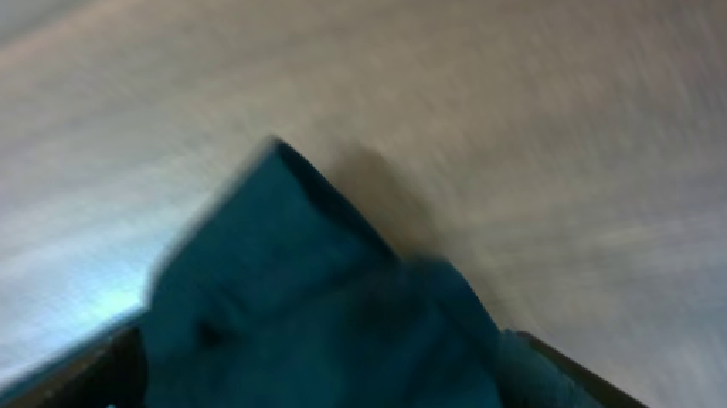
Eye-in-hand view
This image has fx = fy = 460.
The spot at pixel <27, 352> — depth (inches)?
~10.1 inches
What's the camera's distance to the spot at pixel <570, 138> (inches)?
~8.2 inches
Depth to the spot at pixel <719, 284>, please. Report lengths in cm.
~18.5 centimeters
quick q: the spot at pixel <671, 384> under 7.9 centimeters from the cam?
no
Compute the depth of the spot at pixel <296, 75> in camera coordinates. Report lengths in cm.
~24.9 centimeters
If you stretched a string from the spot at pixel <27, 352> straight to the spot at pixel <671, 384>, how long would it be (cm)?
~31.9 centimeters
